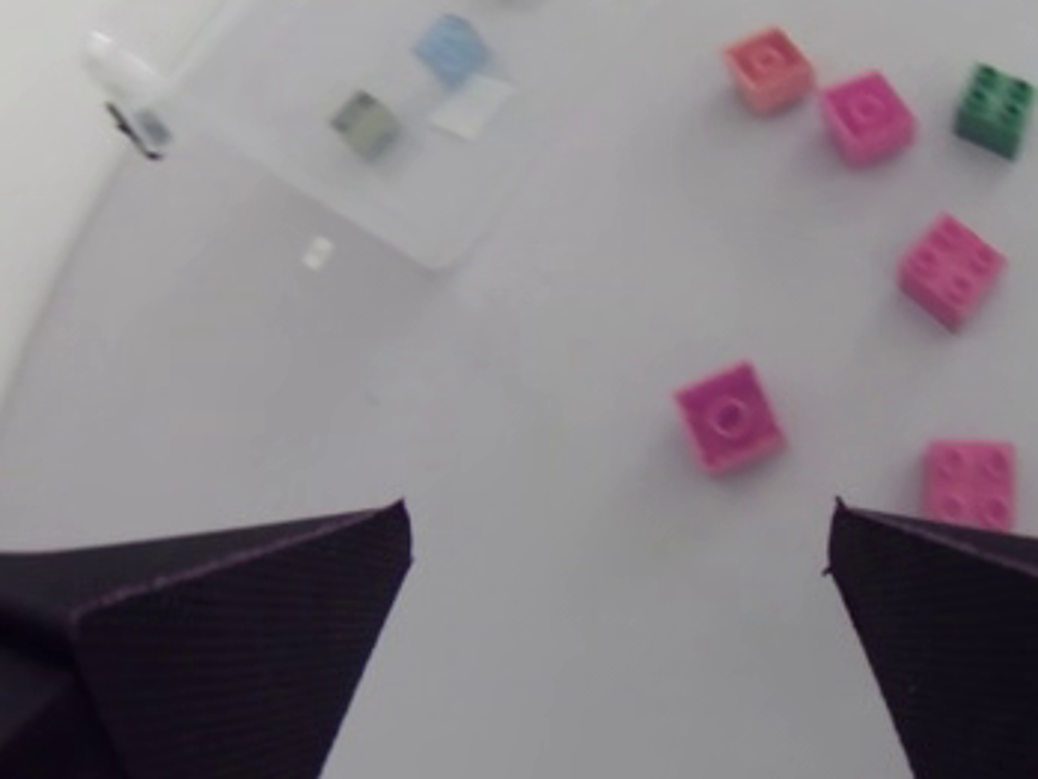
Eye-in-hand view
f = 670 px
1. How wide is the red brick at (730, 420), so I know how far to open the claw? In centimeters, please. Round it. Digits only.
3
